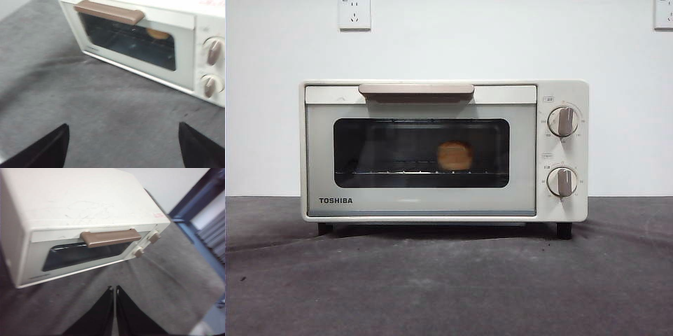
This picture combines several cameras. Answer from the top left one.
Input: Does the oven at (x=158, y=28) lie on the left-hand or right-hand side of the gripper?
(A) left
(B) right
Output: (B)
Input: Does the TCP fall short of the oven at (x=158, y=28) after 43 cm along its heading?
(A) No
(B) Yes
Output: (A)
